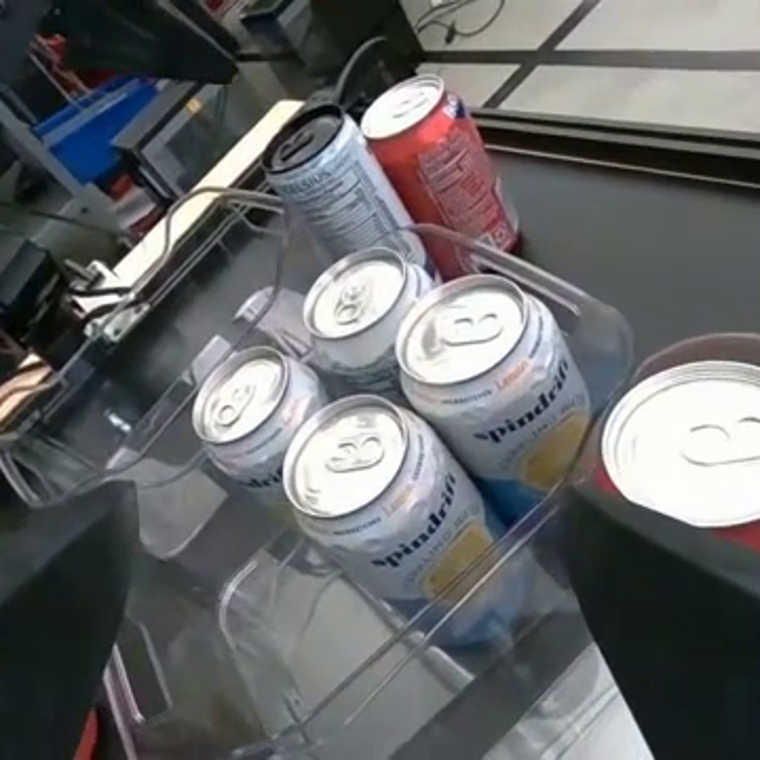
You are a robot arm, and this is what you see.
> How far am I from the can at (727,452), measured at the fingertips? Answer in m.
Approx. 0.135 meters
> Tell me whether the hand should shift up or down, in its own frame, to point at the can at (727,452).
Down
